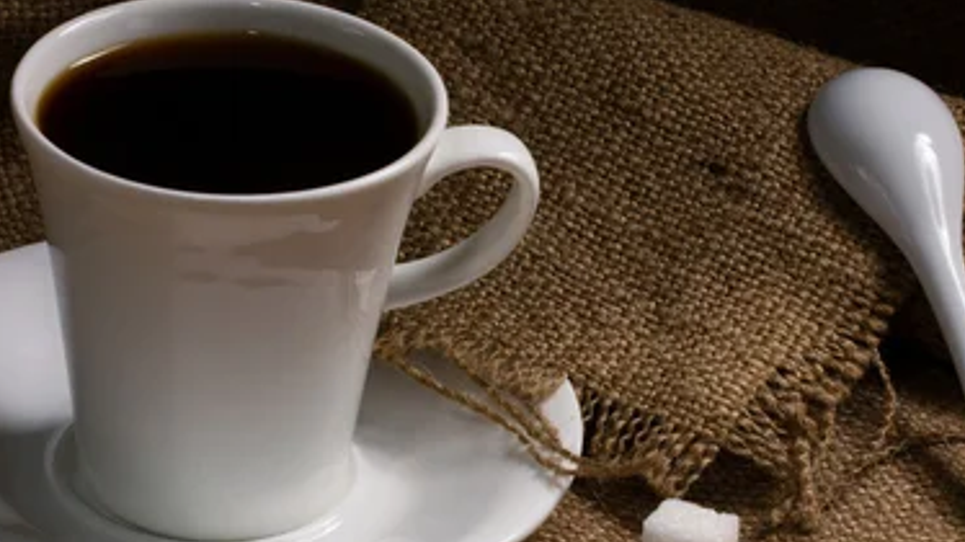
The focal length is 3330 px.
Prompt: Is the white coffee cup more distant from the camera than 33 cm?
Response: Yes.

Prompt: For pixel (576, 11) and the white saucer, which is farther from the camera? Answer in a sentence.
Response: When pixel (576, 11) and the white saucer are compared by camera distance, the farther is pixel (576, 11).

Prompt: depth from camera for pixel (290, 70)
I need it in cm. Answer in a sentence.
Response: The depth of pixel (290, 70) is 64.7 cm.

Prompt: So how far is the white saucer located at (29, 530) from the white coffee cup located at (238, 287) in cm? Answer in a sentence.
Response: Taking depth into account, the white saucer located at (29, 530) and the white coffee cup located at (238, 287) are 6.5 cm apart.

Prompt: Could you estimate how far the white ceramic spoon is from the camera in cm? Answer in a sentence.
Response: From where the picture was taken, the white ceramic spoon is about 69.8 cm away.

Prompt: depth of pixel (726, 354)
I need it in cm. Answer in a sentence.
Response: The distance from the camera to pixel (726, 354) is 68.9 cm.

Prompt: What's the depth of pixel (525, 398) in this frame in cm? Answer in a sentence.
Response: Measured from the camera, pixel (525, 398) is 67.3 cm away.

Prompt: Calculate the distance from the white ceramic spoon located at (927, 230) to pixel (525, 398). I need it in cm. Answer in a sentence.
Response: A straight line from the white ceramic spoon located at (927, 230) to pixel (525, 398) would be 9.5 cm long.

